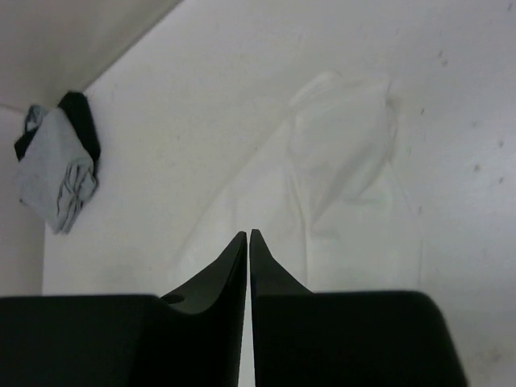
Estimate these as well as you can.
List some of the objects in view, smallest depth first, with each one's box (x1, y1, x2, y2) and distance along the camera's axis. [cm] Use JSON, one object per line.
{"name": "white cloth", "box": [169, 72, 422, 386], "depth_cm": 26.9}
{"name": "gray cloth", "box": [16, 108, 97, 233], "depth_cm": 53.8}
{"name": "black cloth", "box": [58, 91, 101, 165], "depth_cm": 57.4}
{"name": "black cloth", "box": [14, 128, 37, 161], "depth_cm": 61.9}
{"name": "gray cloth", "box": [23, 105, 48, 133], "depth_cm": 65.1}

